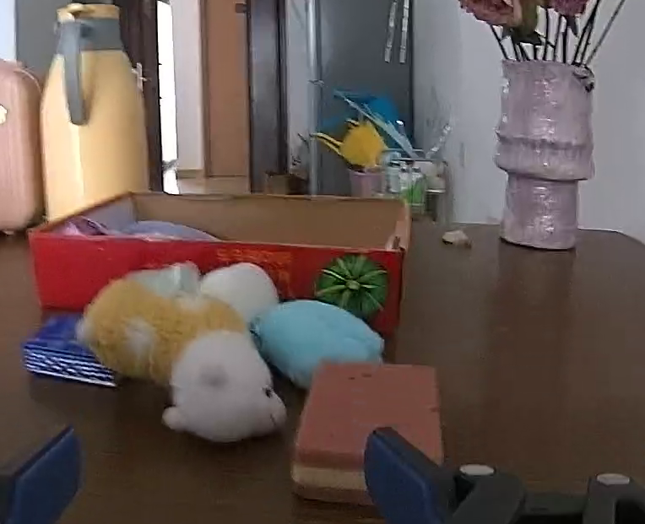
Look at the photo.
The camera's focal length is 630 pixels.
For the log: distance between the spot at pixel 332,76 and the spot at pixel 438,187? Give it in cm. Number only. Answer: 126
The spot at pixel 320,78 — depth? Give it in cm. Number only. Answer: 331
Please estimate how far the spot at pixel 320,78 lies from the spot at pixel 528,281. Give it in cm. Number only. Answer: 285
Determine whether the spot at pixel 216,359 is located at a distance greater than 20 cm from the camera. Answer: Yes.
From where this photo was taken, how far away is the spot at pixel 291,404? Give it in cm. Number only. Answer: 39
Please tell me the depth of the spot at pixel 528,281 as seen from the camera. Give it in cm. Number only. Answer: 66
